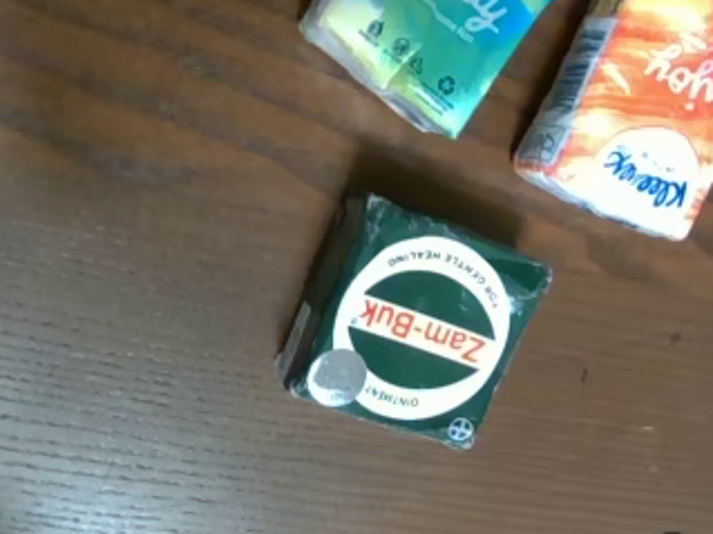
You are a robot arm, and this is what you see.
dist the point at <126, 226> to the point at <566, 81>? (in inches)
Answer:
5
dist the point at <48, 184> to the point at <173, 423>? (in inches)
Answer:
3
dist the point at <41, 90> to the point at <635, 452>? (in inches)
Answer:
9
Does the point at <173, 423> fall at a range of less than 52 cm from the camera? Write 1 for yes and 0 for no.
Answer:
1
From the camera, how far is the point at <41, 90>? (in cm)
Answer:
19
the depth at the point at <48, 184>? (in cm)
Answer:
20
